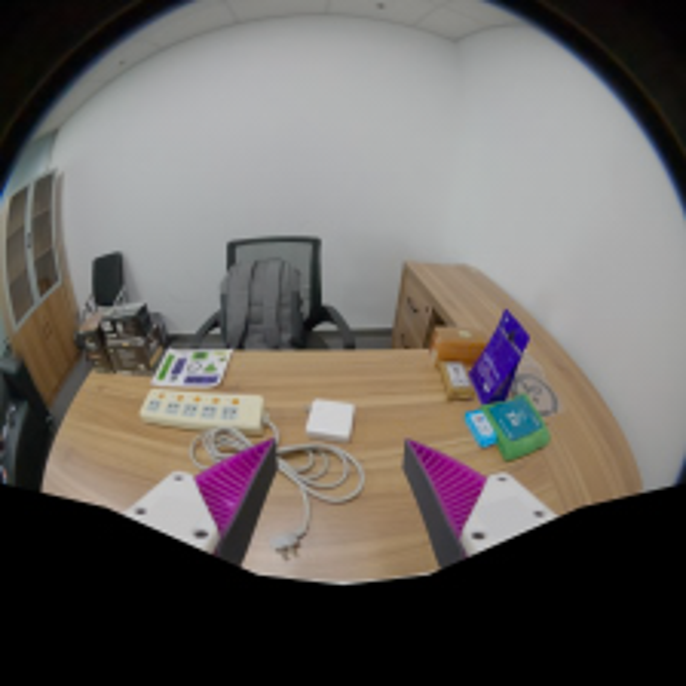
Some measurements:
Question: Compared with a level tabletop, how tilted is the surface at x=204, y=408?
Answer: Approx. 1°

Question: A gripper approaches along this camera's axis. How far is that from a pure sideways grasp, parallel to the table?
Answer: Approx. 36°

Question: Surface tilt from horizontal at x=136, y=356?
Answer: Approx. 87°

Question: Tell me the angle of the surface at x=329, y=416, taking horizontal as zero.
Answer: Approx. 1°

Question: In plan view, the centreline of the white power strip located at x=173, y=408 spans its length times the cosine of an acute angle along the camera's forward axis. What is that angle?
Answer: Approx. 83°

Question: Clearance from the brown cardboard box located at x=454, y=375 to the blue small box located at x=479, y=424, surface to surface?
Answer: Approx. 5 cm

